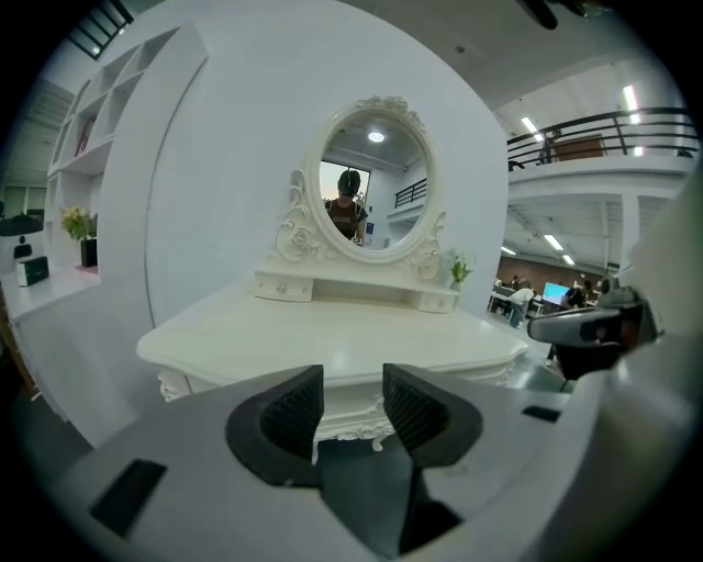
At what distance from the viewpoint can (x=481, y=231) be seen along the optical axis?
75.0 cm

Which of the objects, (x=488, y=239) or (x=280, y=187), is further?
(x=488, y=239)

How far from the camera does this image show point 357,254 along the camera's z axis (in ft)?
1.958

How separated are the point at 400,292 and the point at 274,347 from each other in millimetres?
502

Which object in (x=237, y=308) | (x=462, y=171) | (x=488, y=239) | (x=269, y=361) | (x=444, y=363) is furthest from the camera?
(x=488, y=239)

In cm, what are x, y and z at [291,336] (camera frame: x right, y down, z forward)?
(-12.4, 10.8, 30.8)

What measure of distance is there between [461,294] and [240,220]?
3.502 ft

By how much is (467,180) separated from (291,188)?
82.4 cm

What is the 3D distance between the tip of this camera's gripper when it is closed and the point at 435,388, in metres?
0.054

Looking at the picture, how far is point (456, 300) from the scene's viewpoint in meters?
0.626

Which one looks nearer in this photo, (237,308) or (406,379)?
(406,379)

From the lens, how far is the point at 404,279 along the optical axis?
0.659m

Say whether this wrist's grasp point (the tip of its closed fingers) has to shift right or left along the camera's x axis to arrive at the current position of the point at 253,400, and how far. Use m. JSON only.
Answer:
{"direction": "left", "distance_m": 0.053}

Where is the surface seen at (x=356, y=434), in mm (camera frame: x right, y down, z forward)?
(5, 303, 260)

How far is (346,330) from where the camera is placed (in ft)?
1.218

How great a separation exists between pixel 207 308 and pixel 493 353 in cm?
72.7

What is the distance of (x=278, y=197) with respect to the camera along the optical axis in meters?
0.517

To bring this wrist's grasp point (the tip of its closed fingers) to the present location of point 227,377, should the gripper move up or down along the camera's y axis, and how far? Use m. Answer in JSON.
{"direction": "down", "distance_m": 0.076}

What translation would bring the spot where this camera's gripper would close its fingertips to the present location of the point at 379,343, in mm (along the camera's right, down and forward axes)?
(47, 78, 232)

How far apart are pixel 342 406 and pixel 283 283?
34.4cm

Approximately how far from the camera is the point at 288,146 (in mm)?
477

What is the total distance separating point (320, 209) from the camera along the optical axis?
0.530 meters

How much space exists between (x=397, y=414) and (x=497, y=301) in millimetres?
6164

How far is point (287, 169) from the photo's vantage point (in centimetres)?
49.9

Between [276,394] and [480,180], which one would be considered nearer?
[276,394]

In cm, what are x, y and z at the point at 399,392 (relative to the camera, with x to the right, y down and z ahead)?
(2.6, 6.5, 8.4)

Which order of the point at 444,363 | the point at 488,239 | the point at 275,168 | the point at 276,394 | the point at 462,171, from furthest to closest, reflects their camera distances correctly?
1. the point at 488,239
2. the point at 462,171
3. the point at 275,168
4. the point at 444,363
5. the point at 276,394
